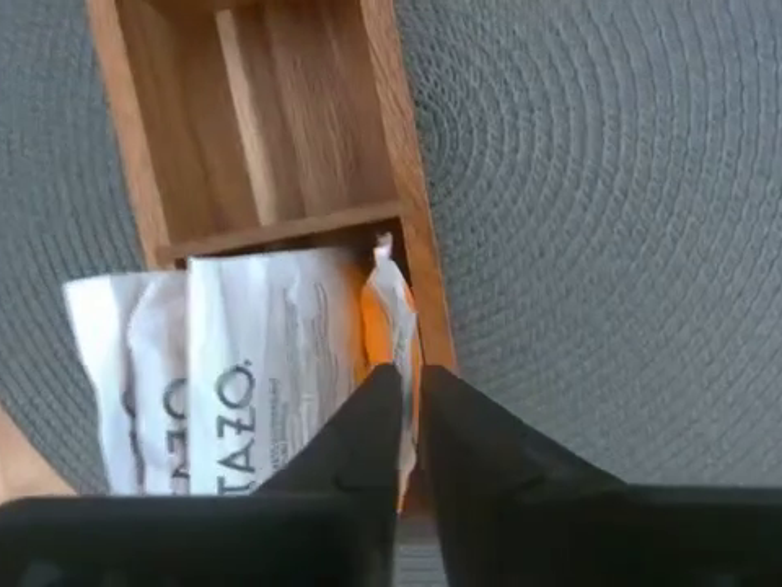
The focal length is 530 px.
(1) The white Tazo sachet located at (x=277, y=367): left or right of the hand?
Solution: Left, as far as I can tell.
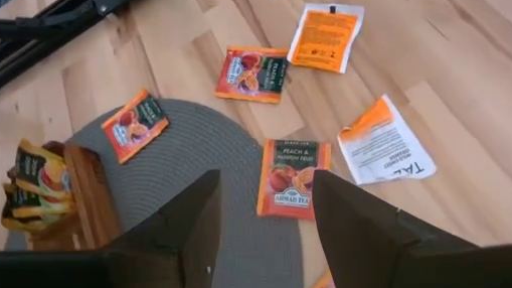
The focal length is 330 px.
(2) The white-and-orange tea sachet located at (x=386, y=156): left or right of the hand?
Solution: Right, as far as I can tell.
